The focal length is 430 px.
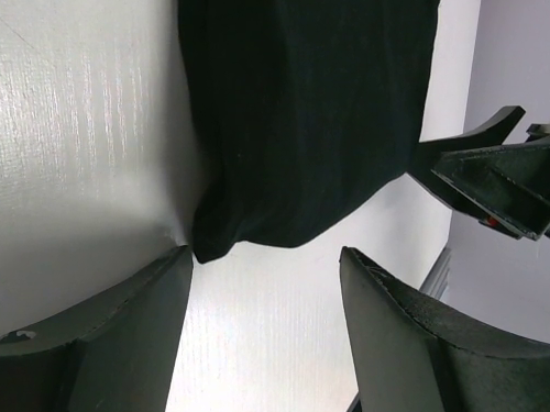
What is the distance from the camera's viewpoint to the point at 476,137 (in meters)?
0.352

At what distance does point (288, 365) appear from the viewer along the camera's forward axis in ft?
0.794

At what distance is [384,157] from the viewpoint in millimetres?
253

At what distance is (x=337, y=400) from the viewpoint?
0.341 metres

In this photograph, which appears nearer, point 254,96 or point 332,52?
point 254,96

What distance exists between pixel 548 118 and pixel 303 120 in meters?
0.693

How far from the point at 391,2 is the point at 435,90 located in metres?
0.235

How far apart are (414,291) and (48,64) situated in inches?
3.98

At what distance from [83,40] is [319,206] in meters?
0.114

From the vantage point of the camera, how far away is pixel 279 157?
151 mm

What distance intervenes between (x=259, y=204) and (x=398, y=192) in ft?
0.890

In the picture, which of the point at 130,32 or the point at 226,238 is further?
the point at 226,238

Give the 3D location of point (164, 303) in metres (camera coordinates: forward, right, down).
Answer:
(0.117, -0.030, 0.027)

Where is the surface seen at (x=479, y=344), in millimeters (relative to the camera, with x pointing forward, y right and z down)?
(69, 32, 22)

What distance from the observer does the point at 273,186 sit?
0.502ft

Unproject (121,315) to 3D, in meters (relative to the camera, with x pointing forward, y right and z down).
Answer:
(0.086, -0.031, 0.022)

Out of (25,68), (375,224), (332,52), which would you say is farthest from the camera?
(375,224)

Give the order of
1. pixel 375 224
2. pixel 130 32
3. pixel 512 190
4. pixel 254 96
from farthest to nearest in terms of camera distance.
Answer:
pixel 375 224 > pixel 512 190 > pixel 254 96 > pixel 130 32

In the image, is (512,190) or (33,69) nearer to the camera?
(33,69)

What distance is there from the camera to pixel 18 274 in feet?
0.335

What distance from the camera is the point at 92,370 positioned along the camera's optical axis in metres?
0.071

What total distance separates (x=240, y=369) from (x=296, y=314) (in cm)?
5.2

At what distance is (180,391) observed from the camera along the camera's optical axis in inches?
6.38
